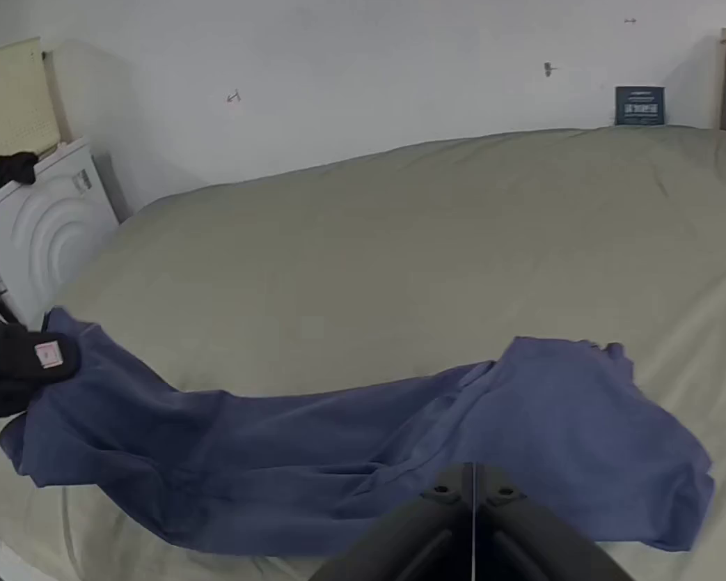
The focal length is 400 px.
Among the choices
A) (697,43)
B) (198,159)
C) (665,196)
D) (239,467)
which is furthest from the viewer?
(198,159)

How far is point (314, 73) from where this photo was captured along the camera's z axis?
1.094m

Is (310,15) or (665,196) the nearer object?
(665,196)

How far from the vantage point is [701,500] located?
0.142m

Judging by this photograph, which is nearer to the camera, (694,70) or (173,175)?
(694,70)

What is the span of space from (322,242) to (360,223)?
7.8 cm

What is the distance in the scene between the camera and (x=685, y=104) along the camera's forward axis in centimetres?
88.1

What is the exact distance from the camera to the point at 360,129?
3.828ft

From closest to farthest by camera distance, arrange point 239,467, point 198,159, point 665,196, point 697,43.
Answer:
point 239,467
point 665,196
point 697,43
point 198,159

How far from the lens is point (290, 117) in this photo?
1184 millimetres

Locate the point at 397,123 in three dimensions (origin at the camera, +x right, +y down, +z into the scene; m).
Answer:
(0.083, -0.504, 1.138)

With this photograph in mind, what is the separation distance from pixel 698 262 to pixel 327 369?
19.04 inches

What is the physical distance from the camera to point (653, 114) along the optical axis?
934 mm

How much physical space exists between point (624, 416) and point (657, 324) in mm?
192

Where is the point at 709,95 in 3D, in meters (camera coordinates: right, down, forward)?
(1.079, -0.677, 0.834)

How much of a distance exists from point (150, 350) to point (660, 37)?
148.1cm

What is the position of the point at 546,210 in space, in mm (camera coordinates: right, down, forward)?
(292, -133, 582)

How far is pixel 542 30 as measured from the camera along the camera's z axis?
35.13 inches

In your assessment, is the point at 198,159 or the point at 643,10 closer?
the point at 643,10

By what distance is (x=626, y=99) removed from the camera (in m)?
0.936

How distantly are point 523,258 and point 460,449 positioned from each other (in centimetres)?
32.1

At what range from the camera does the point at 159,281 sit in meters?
0.756

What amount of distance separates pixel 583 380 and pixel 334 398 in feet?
0.703
